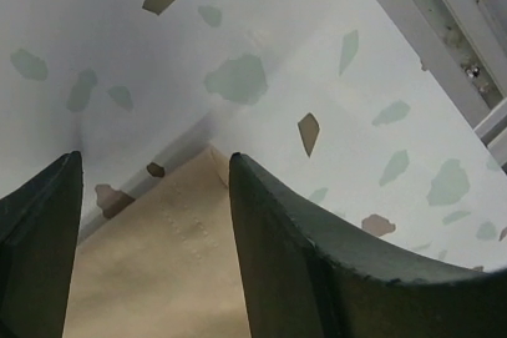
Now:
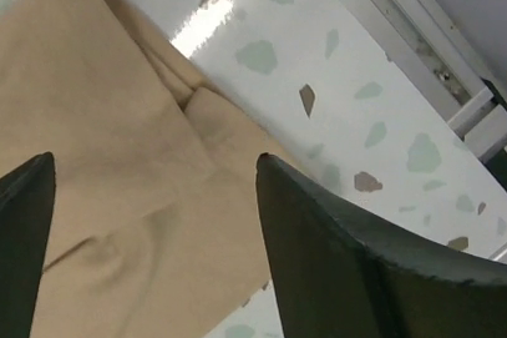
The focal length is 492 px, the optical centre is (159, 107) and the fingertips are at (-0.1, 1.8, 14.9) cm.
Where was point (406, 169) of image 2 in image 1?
[426, 203]
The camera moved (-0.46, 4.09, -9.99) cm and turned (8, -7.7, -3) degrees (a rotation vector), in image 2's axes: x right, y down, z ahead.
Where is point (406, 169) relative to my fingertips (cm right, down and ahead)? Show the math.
Same point in image 1: (426, 203)
Lens distortion: small
Corrected for the turn = (426, 203) rotated by (-8, 7.7, 3) degrees = (525, 307)
Parallax in y = 307 − 169 = 138 px
Pixels from centre = 307 − 107 = 200 px
Depth = (focal length × move down − pixels from centre × move ahead) / parallax = (492 × 4.09 − 200 × (-9.99)) / 138 = (2012.28 − (-1998)) / 138 = 4010.28 / 138 = 29.1 cm
Right of the camera ≈ 14.8 cm
Down from the camera ≈ 3.7 cm
From the fingertips = (right, down, depth) − fingertips = (14.8, 3.7, 29.1) − (-0.1, 1.8, 14.9) = (14.9, 1.9, 14.2) cm
Between the fingers? no
